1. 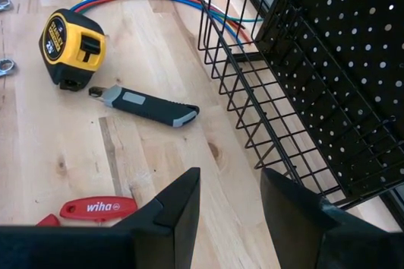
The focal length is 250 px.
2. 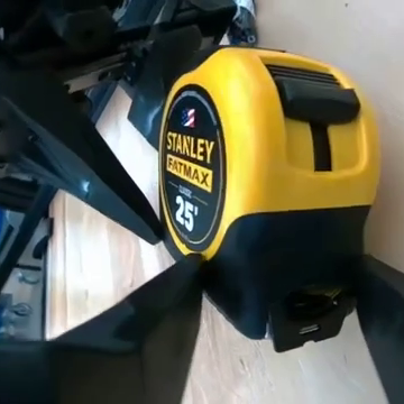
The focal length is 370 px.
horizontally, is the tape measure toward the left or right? right
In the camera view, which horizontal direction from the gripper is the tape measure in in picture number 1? left
